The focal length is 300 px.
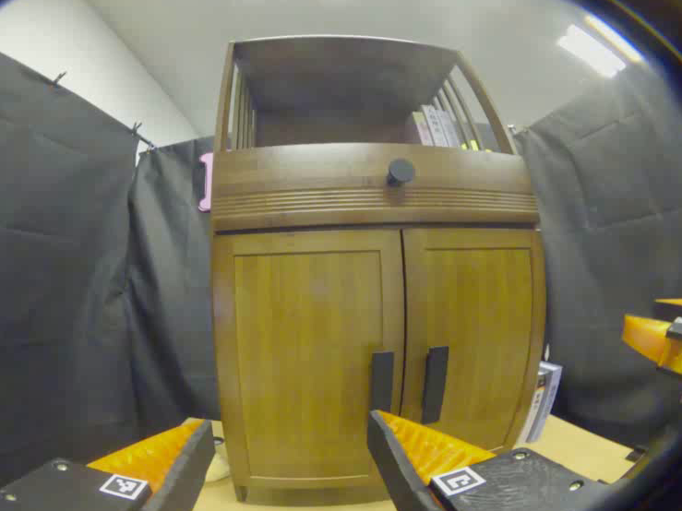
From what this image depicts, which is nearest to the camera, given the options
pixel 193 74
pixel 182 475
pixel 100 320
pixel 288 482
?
pixel 182 475

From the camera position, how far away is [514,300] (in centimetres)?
49.0

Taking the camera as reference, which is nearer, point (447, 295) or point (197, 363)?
point (447, 295)

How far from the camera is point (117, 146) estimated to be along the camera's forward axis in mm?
1233

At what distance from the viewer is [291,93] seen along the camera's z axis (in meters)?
0.86

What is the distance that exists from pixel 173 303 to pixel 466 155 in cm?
130.0

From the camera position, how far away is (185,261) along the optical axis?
1265mm

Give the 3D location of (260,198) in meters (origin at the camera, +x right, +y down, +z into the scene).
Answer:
(-0.137, -0.114, 0.494)

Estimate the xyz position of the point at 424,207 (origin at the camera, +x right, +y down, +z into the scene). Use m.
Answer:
(0.151, -0.096, 0.509)

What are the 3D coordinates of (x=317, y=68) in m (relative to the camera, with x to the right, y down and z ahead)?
(-0.036, -0.664, 0.751)

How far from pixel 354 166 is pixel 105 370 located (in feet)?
4.32

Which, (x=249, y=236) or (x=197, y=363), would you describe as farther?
(x=197, y=363)

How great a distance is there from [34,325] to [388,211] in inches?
48.32

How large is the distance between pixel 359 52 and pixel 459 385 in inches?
38.23

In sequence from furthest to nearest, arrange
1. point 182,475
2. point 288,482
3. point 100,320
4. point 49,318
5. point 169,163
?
point 169,163, point 100,320, point 49,318, point 288,482, point 182,475

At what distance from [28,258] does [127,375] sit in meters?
0.75

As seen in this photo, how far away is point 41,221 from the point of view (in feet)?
2.32

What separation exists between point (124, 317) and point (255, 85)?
1.25 meters

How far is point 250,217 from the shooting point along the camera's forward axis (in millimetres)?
483

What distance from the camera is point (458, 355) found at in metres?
0.46

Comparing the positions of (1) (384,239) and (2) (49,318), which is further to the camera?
(2) (49,318)

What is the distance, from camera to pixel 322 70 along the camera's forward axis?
2.500 feet

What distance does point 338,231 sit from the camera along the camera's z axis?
19.18 inches
